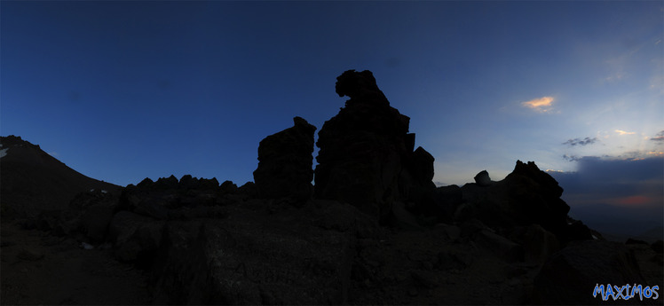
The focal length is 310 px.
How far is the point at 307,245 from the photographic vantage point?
22.8 feet

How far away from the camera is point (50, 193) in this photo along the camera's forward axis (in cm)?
2795

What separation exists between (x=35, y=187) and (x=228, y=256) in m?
33.4

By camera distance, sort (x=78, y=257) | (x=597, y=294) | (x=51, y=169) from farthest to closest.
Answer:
1. (x=51, y=169)
2. (x=78, y=257)
3. (x=597, y=294)

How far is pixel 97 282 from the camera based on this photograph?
692 cm

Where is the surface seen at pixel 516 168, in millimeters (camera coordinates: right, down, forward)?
(10131, 830, 16922)

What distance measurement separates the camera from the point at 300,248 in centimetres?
670

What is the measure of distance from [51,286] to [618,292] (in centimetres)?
1102

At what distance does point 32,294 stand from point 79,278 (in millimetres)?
853

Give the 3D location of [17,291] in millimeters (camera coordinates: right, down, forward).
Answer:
(-6321, 2781, 6180)

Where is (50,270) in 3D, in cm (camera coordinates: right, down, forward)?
(-651, 273, 711)

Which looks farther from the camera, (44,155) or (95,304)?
(44,155)

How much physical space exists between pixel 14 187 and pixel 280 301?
3397 centimetres

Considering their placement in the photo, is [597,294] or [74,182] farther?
[74,182]

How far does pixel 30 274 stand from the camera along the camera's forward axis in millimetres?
6816

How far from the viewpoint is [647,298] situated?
5.84 meters

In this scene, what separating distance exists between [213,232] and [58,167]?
40607 mm

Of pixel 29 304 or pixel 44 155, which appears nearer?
pixel 29 304

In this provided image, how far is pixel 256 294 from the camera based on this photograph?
4.93 m

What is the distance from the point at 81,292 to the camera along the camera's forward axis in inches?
255

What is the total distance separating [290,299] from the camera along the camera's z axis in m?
5.12

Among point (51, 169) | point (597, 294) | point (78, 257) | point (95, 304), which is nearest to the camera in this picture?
point (597, 294)

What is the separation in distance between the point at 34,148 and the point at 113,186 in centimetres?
863
